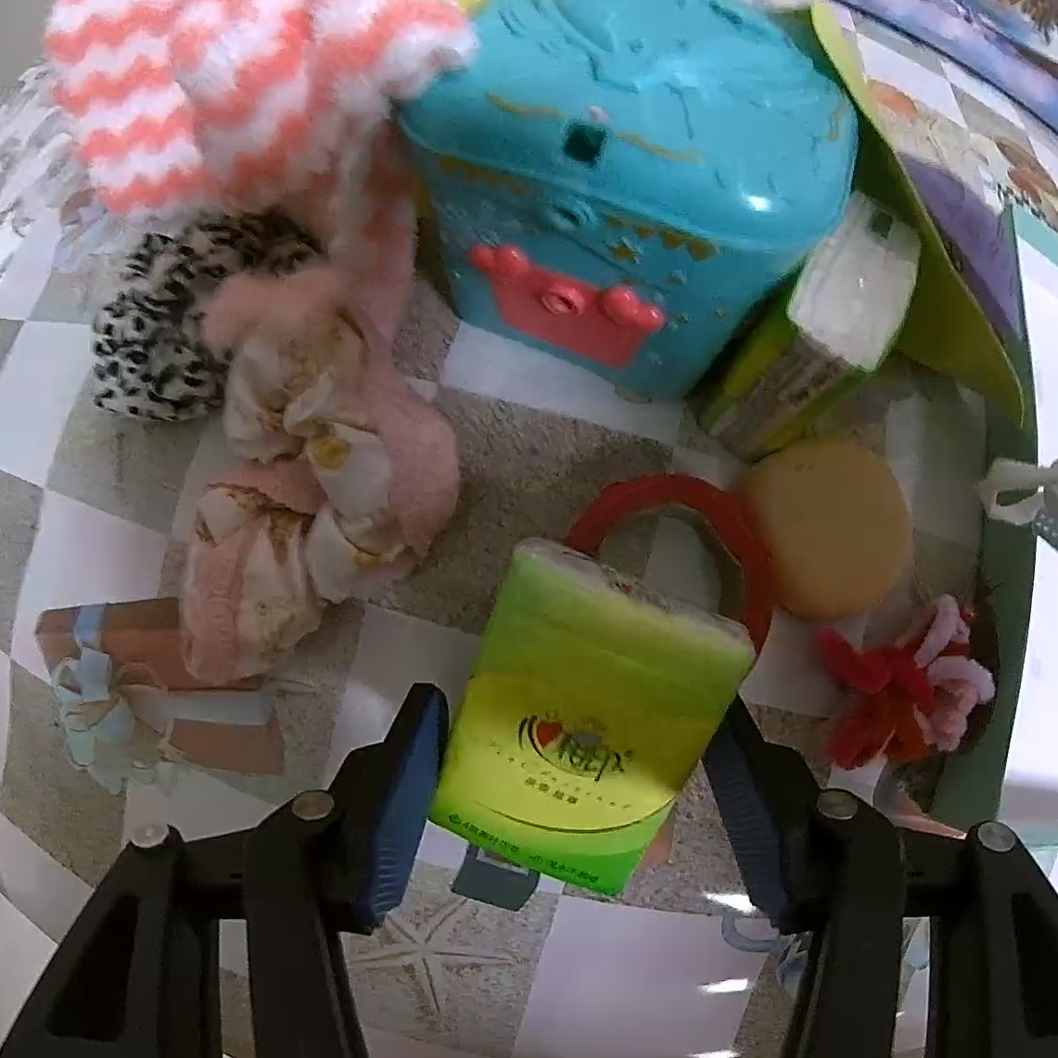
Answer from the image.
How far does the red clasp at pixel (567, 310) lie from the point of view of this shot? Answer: 0.115m
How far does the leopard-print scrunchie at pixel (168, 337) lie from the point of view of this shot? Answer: 0.117m
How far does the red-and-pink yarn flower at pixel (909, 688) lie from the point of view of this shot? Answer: 0.123m
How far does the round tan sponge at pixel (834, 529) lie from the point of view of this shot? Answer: 0.135m
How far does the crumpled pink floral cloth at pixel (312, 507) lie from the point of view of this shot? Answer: 0.114m
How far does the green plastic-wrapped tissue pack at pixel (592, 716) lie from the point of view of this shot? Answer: 0.100m
